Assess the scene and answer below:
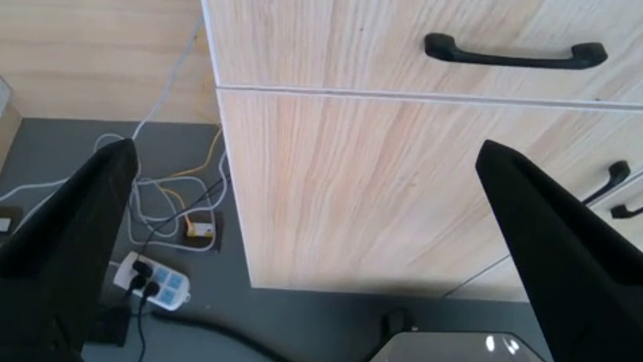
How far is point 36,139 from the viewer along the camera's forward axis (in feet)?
3.600

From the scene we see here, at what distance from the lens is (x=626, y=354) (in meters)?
0.082

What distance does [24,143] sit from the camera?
3.575 feet

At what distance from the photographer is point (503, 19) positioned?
0.315m

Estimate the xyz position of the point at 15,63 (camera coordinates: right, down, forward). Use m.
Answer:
(-0.693, -0.265, 0.955)

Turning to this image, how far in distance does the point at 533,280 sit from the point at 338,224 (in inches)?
21.22

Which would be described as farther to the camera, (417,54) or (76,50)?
(76,50)

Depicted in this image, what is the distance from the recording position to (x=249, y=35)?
12.63 inches

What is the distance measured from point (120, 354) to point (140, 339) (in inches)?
1.91

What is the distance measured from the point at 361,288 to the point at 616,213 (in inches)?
19.83

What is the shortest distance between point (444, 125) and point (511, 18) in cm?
12.9

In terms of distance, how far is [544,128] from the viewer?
43.5cm

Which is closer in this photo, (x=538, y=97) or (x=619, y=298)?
(x=619, y=298)

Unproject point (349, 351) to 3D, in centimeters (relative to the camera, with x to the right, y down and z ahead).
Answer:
(5.7, 36.4, 98.7)

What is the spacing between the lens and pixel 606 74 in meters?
0.368

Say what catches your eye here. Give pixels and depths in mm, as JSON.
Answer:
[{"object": "power strip", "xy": [159, 277], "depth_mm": 983}, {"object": "black drawer handle", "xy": [514, 59], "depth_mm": 327}]

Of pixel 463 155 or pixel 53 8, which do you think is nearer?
pixel 463 155

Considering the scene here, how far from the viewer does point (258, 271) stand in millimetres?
857
